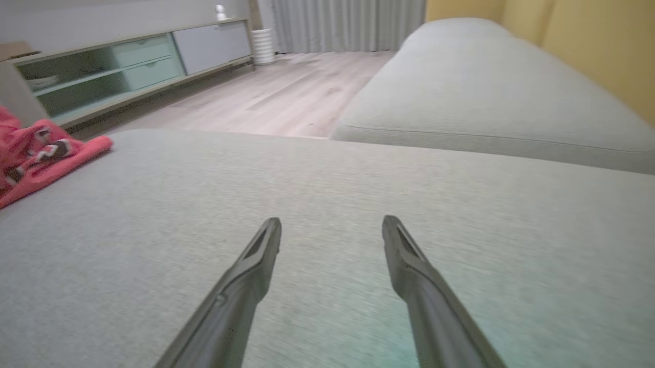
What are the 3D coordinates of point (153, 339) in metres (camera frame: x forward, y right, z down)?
(0.134, -0.095, 0.073)

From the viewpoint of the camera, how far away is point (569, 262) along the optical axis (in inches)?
5.74

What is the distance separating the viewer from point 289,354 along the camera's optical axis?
0.12 metres

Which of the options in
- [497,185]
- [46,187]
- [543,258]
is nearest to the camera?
[543,258]

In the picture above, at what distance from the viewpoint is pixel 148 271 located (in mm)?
169

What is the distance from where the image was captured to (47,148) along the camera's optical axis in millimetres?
309

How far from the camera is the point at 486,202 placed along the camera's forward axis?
19.6 centimetres

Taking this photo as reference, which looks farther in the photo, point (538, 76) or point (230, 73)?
point (230, 73)

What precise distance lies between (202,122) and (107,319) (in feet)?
5.50

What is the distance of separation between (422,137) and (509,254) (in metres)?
0.32

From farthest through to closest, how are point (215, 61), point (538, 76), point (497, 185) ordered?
1. point (215, 61)
2. point (538, 76)
3. point (497, 185)

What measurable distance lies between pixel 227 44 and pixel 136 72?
95.3 centimetres

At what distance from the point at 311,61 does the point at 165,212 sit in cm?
321.5

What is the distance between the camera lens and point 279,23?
11.122 feet

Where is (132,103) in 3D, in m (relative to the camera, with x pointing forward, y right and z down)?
(2.132, -1.694, -0.882)

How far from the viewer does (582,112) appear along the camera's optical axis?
0.39m

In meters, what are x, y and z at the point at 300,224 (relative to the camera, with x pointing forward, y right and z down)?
(0.190, -0.021, 0.014)

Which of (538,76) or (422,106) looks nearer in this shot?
(422,106)

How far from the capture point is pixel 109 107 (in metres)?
1.77

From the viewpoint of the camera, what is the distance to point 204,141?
36.6 cm

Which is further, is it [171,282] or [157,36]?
[157,36]

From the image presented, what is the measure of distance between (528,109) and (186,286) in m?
0.53

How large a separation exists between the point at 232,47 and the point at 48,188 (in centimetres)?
265.7
